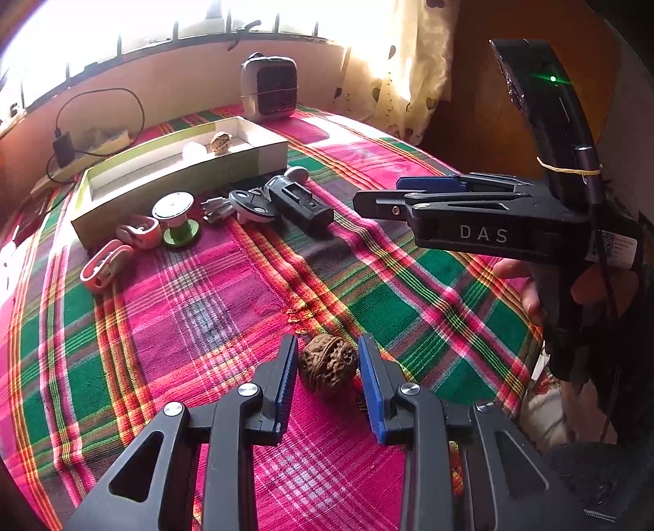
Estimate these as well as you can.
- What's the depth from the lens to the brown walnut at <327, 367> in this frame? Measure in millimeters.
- Approx. 106 mm.
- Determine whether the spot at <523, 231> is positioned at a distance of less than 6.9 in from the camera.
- Yes.
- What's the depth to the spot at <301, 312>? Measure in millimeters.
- Approx. 151 mm.
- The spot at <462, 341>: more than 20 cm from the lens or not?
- No.
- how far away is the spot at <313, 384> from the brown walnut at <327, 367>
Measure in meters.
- Approx. 0.011 m.
